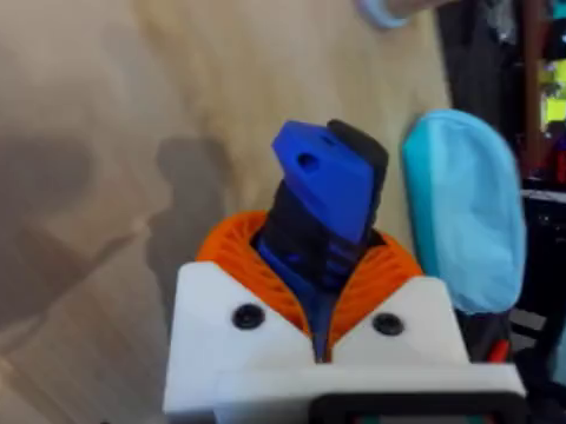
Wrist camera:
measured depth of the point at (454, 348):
113mm
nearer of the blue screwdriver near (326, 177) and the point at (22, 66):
the blue screwdriver near (326, 177)
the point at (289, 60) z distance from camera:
280mm
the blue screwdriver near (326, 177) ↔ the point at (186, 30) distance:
132mm
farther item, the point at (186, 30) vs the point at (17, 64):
the point at (186, 30)
